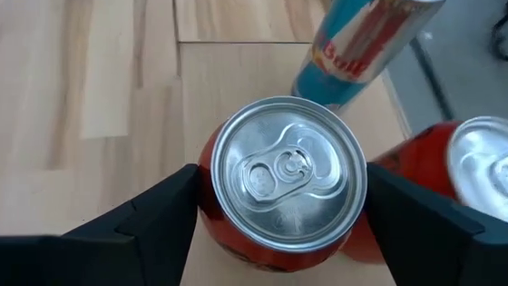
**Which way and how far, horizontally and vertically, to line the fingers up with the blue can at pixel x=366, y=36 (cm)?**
5.0 cm right, 4.4 cm up

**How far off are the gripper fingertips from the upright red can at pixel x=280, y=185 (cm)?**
1.5 cm

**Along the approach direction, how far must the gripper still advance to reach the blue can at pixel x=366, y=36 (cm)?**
7.1 cm

